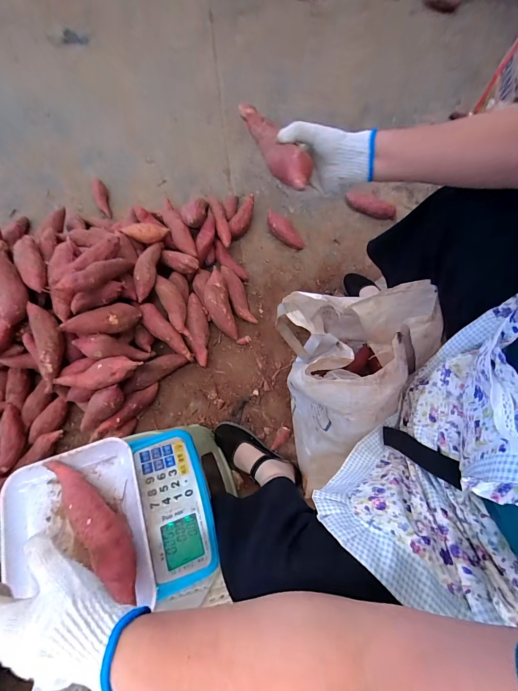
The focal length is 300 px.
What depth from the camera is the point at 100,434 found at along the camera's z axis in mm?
746

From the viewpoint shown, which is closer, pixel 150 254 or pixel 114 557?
pixel 114 557

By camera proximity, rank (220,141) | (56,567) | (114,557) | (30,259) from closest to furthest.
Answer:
(56,567)
(114,557)
(30,259)
(220,141)

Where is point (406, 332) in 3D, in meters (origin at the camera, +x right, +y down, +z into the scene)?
(0.250, -0.022, 0.517)

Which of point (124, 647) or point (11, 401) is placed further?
point (11, 401)

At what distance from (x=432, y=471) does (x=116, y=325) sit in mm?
707

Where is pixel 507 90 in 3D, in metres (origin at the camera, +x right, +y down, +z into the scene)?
(0.889, -0.914, 1.090)

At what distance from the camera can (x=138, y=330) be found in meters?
0.863

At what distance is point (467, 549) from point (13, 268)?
998 millimetres

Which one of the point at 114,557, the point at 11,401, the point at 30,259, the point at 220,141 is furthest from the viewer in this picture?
the point at 220,141

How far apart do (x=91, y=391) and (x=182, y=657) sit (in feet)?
2.108

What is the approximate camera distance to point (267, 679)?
0.217 meters

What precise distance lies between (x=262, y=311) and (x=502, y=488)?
760mm

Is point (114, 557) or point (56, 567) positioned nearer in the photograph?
point (56, 567)

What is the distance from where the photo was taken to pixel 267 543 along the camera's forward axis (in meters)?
0.358

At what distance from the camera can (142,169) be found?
1.190 metres

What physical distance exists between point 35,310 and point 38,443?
337 mm

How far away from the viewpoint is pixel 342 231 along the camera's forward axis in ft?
3.798

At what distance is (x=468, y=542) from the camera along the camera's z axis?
0.353 metres

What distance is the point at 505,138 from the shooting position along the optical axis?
1.225 feet

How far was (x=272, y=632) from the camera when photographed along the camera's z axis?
0.778ft

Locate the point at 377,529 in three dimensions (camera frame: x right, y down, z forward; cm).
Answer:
(13.5, 20.9, 34.6)

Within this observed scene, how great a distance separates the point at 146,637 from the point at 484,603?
1.034 feet
